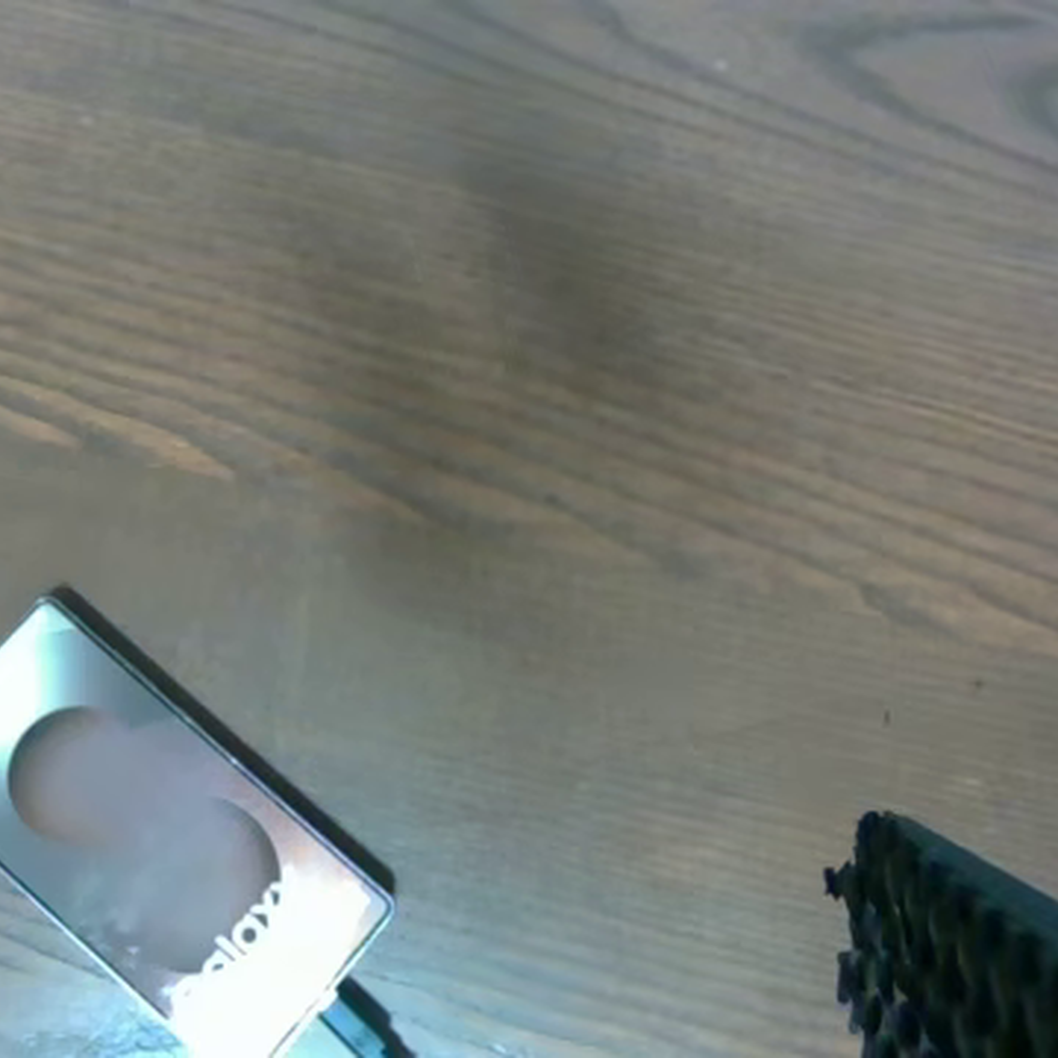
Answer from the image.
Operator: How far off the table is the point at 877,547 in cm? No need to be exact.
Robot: 0 centimetres
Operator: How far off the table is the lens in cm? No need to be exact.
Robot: 35 centimetres
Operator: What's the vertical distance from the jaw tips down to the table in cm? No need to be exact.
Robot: 25 centimetres
